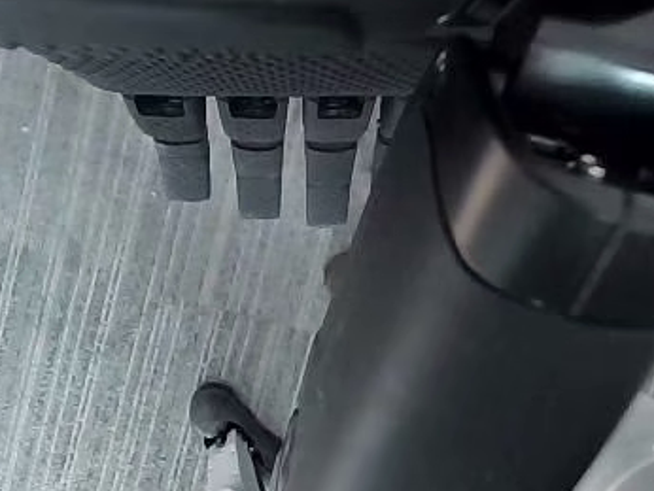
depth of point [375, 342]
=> Looking through the camera, point [375, 342] is about 7.2 centimetres away.
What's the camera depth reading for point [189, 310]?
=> The z-distance from the camera to point [189, 310] is 59.7 centimetres.
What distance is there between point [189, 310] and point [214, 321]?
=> distance from point [189, 310] to point [214, 321] is roughly 2.8 centimetres
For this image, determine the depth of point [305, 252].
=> In camera coordinates, point [305, 252] has a depth of 59.1 centimetres.
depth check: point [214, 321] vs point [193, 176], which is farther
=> Out of point [214, 321] and point [193, 176], the one further from the camera is point [214, 321].
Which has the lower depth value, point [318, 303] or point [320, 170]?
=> Depth-wise, of point [318, 303] and point [320, 170], the nearer is point [320, 170].
